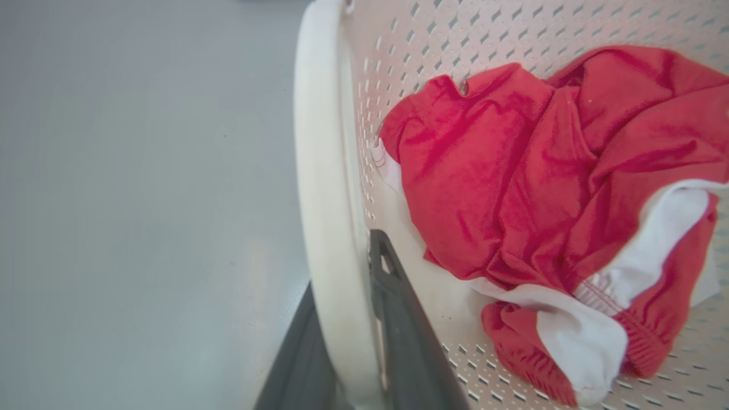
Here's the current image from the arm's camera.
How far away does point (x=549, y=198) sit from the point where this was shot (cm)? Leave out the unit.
18.8

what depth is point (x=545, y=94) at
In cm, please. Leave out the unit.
19.7

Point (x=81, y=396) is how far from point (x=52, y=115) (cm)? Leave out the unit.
40.3

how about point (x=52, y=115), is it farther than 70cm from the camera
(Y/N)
N

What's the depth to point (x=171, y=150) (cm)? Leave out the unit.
39.4

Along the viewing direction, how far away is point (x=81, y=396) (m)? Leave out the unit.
0.336

